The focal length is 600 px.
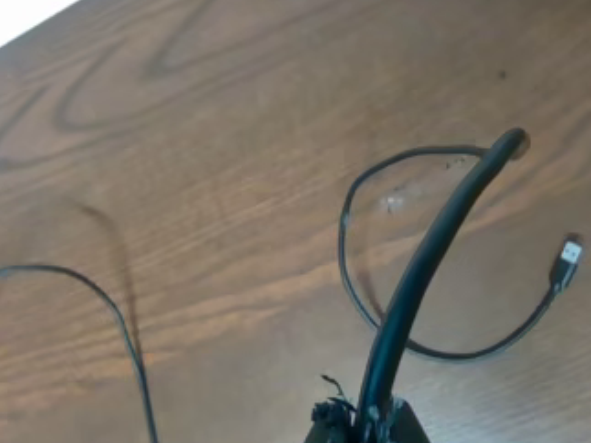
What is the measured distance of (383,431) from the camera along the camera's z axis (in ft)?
0.281

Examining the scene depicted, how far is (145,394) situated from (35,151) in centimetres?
25.5

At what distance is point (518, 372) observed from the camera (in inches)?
15.95

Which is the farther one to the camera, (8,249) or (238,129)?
(8,249)

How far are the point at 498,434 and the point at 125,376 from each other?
1.020ft

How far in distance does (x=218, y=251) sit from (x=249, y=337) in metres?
0.076

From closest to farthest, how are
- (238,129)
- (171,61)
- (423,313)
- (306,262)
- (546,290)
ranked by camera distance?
(546,290), (423,313), (306,262), (238,129), (171,61)

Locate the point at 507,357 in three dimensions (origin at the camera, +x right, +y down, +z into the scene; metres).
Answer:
(0.152, 0.098, 0.409)

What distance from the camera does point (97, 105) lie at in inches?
22.37

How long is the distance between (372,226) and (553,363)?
16.6 cm

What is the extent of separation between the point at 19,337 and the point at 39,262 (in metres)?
0.071

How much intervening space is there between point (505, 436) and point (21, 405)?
0.423 m

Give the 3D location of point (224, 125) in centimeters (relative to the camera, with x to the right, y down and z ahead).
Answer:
(-5.9, -8.2, 51.8)

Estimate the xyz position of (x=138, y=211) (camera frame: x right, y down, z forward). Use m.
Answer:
(-0.136, -0.008, 0.537)

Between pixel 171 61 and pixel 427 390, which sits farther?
pixel 171 61

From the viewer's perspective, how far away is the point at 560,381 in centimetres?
39.4

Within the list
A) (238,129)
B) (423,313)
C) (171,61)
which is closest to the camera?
(423,313)

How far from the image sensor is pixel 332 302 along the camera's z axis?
1.515 ft

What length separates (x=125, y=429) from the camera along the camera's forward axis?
0.512 m

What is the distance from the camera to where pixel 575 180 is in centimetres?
40.9

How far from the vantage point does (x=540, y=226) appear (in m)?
0.413

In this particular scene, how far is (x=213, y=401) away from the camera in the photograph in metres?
0.486

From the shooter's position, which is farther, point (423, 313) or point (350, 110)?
point (350, 110)
